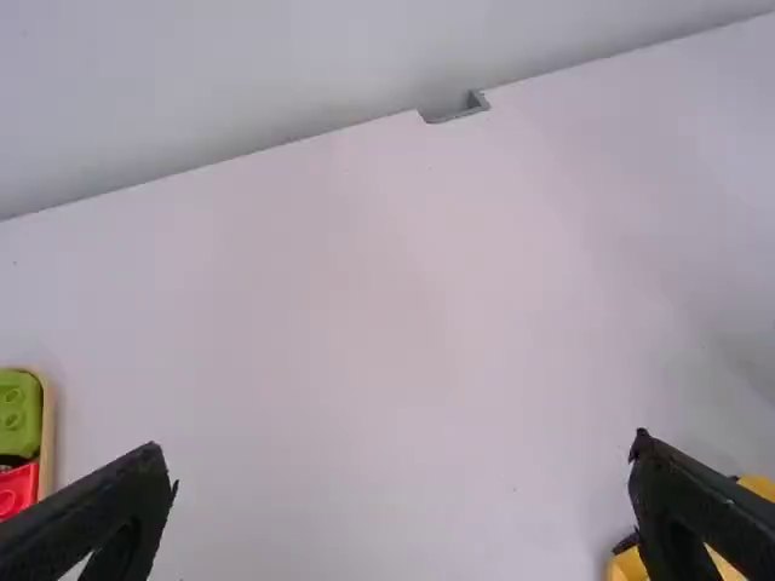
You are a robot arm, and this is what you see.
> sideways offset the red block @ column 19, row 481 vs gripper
Left by 20.6 centimetres.
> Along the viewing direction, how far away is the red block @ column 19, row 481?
Approximately 25.5 centimetres.
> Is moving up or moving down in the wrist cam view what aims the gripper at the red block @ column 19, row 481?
Down.
